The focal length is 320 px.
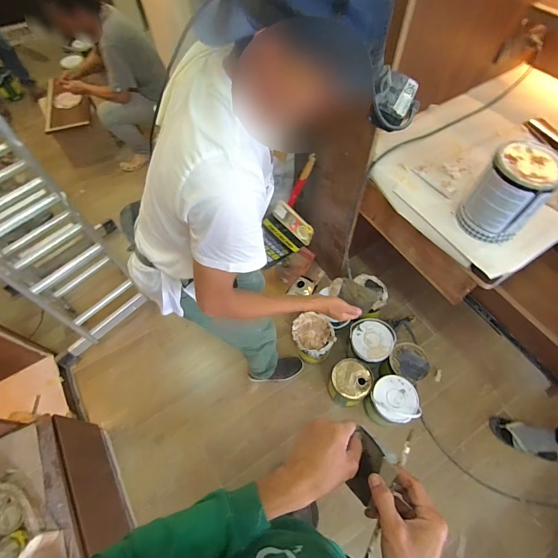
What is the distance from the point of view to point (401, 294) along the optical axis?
1766 mm

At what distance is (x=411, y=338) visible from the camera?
160.2cm

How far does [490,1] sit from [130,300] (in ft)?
6.087

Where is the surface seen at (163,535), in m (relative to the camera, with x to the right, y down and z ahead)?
(-0.128, 0.283, 0.355)

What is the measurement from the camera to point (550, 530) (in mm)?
1213

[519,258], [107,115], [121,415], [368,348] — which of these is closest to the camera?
[519,258]

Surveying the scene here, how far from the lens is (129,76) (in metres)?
1.850

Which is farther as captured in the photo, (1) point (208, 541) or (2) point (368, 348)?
(2) point (368, 348)

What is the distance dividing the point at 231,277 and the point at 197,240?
118 millimetres

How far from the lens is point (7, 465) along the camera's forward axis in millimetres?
1012

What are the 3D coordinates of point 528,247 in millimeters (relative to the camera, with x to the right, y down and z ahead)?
(692, -88, 891)

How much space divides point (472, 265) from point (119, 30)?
2131mm

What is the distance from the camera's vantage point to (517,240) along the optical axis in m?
0.878

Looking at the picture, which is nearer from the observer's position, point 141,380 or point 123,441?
point 123,441

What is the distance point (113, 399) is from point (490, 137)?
74.90 inches

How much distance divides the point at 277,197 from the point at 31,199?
1.077 meters

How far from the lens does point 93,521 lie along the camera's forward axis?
3.354 ft

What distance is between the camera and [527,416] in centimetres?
144.1

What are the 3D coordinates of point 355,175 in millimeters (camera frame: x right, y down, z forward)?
(273, -369, 1140)

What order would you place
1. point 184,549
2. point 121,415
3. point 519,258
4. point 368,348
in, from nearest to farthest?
point 184,549
point 519,258
point 368,348
point 121,415

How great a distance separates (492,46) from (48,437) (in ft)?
6.731

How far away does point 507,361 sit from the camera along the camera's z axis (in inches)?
58.08

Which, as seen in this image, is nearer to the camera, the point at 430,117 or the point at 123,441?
the point at 430,117
